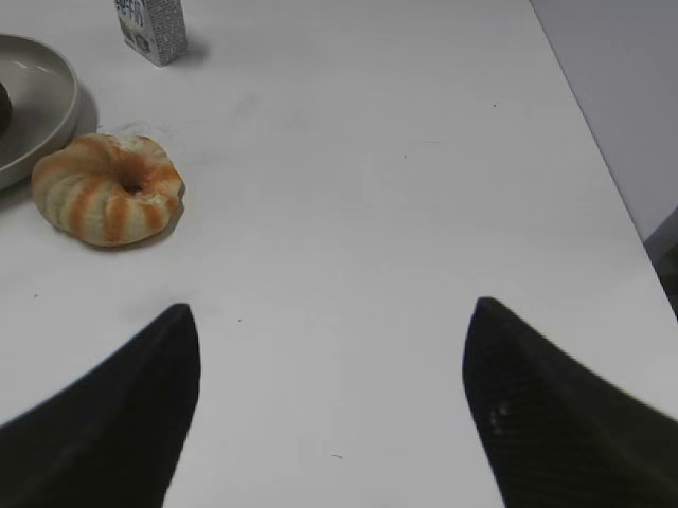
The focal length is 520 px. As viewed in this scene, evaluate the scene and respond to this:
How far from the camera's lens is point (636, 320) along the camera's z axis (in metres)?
0.36

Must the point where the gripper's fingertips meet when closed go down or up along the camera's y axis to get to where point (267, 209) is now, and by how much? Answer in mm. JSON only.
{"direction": "up", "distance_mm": 47}

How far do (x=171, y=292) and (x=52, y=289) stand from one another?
88 millimetres

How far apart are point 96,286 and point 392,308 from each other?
218 mm

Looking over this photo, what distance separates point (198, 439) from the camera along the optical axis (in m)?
0.32

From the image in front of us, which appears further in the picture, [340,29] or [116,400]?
[340,29]

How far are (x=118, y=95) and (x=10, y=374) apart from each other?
27.8 centimetres

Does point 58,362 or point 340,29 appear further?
point 340,29

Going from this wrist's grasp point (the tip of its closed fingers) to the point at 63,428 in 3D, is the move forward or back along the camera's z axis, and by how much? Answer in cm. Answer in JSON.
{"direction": "back", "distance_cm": 5.2}

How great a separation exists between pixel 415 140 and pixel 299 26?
0.21 meters

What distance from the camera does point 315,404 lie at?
331mm

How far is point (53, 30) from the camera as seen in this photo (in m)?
0.57

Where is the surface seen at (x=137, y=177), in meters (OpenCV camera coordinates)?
(-0.164, -0.046, 0.419)

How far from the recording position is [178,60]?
0.54 meters

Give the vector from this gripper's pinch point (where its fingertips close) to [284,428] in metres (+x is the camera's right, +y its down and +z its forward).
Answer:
(-0.034, 0.094, 0.202)

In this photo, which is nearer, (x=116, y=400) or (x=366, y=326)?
(x=116, y=400)

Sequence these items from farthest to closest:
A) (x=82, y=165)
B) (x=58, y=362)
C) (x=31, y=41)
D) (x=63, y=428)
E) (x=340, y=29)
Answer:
1. (x=340, y=29)
2. (x=31, y=41)
3. (x=82, y=165)
4. (x=58, y=362)
5. (x=63, y=428)

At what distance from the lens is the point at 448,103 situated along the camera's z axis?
1.639ft

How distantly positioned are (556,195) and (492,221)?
2.49 inches

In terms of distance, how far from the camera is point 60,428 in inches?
2.74

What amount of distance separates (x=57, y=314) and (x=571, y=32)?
530 mm

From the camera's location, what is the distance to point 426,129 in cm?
47.9

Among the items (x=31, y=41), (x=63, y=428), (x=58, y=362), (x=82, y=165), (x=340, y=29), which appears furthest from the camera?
(x=340, y=29)

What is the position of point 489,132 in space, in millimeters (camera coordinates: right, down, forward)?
(135, -93, 475)

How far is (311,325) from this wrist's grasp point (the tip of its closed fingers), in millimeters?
246

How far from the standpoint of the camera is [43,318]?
0.37 meters

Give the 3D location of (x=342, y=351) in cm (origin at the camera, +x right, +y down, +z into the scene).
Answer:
(0.1, 7.9, 35.0)
